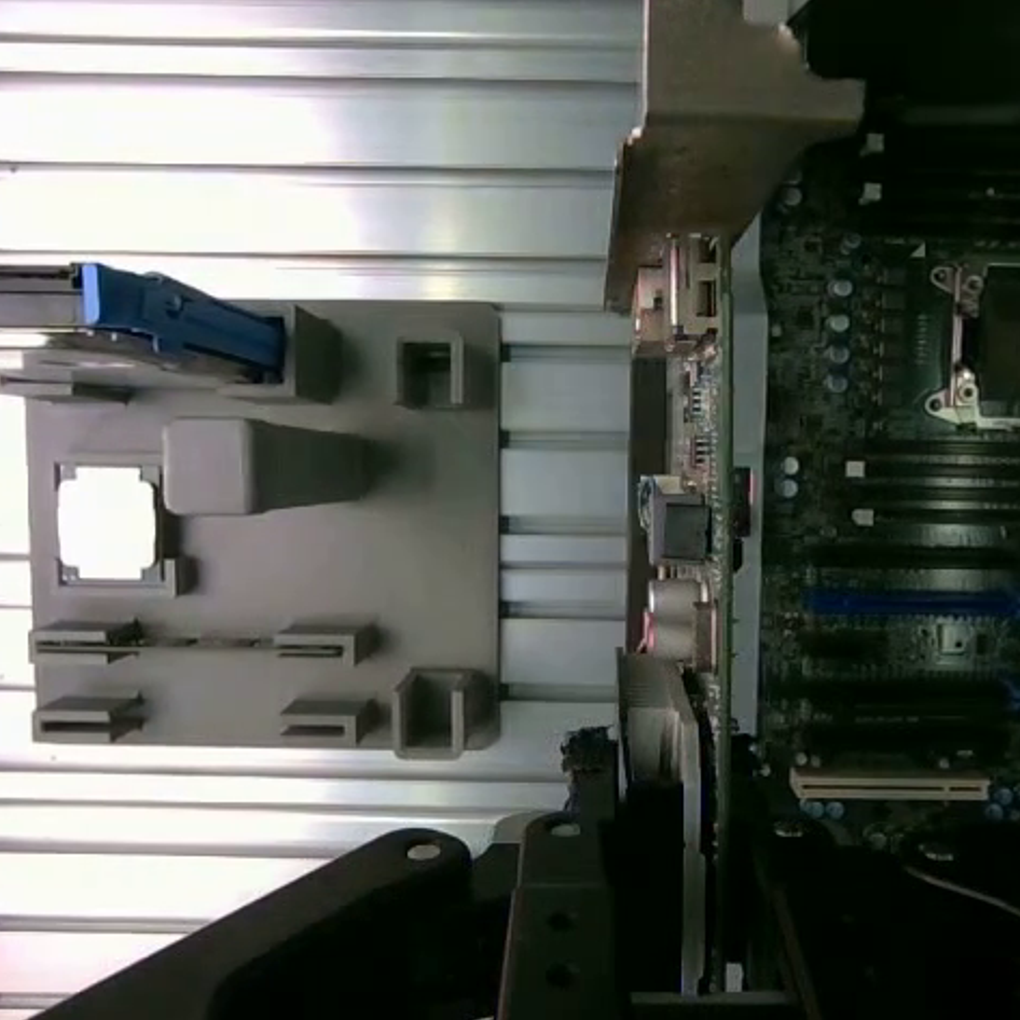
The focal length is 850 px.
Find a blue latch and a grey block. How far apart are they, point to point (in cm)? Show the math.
Blue latch: pixel (175, 315), depth ≈ 26.5 cm
Grey block: pixel (229, 466), depth ≈ 25.0 cm
Difference in the image plane ≈ 5.4 cm
Depth difference = 26.5 - 25.0 = 1.5 cm
Straight-line distance = √(difference in the image plane² + depth difference²) = √(5.4² + 1.5²) = 5.6 cm
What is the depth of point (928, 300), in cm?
37.0
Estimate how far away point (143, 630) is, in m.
0.394
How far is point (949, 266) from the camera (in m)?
0.369
